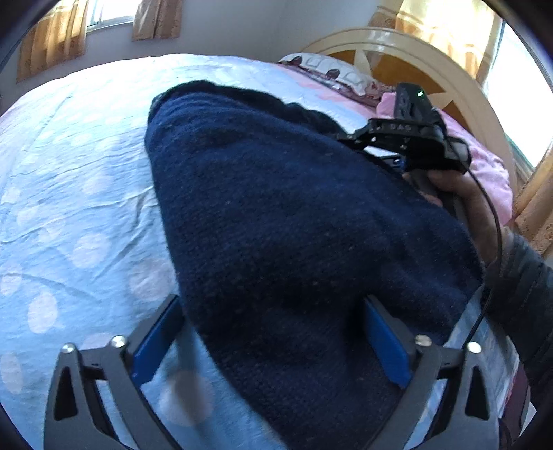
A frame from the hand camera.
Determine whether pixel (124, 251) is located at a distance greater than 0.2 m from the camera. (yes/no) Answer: no
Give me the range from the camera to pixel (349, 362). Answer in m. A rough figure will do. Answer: The distance between the lens and pixel (349, 362) is 0.09 m.
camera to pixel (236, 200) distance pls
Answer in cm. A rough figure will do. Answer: The camera sees pixel (236, 200) at a depth of 10 cm.
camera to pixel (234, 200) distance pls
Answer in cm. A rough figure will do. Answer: The camera is separated from pixel (234, 200) by 10 cm.
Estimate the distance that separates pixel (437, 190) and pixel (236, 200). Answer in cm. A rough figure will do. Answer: The distance of pixel (437, 190) from pixel (236, 200) is about 20 cm.
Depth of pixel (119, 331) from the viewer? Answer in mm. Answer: Along the camera's viewing axis, pixel (119, 331) is 86 mm out.
